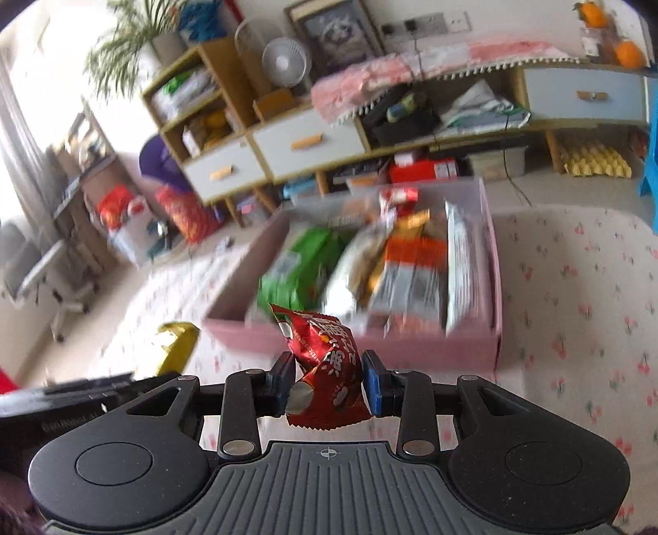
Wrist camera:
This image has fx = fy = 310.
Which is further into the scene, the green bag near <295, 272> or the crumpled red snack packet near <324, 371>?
I'd go with the green bag.
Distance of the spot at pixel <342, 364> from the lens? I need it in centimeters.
The depth is 12.1 cm.
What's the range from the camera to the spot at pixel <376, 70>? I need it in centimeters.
Its depth is about 76.0 cm.
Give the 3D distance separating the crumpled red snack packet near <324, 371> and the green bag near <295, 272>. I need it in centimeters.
About 16.3 cm.
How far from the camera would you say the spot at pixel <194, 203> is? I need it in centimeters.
Approximately 137.0 cm.
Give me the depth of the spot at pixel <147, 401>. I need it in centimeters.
It's about 7.1 cm away.
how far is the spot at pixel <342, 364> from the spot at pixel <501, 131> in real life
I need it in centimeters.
It's about 90.2 cm.
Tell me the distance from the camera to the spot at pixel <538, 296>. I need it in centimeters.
It's 20.7 cm away.
